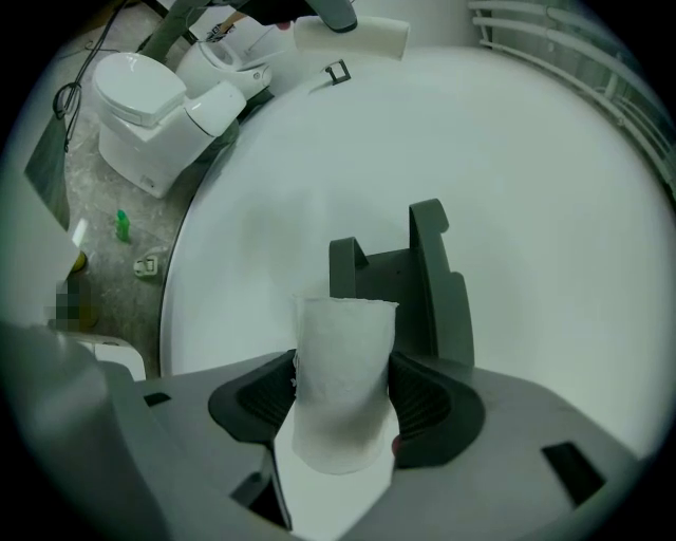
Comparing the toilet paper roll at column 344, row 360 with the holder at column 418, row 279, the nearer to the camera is the toilet paper roll.
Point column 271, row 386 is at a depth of 7.3 cm.
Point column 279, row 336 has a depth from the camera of 23.3 cm.
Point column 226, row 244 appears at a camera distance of 37.0 cm.
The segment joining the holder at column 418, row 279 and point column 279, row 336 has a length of 21.8 cm.
